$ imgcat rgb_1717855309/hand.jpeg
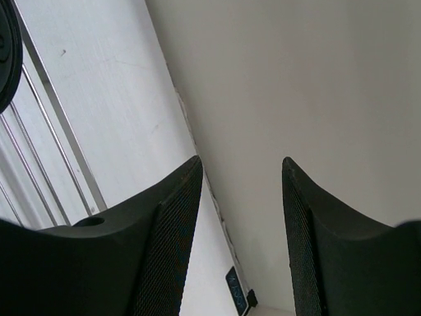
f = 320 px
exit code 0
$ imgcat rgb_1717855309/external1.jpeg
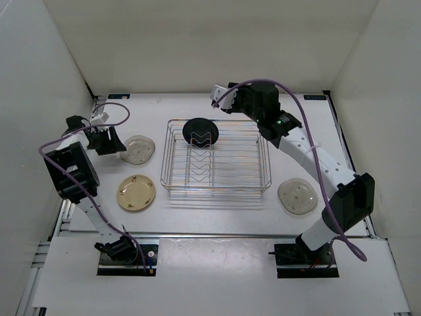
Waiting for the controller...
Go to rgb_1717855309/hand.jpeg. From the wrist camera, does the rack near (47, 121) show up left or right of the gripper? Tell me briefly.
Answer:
Going by the photo, left.
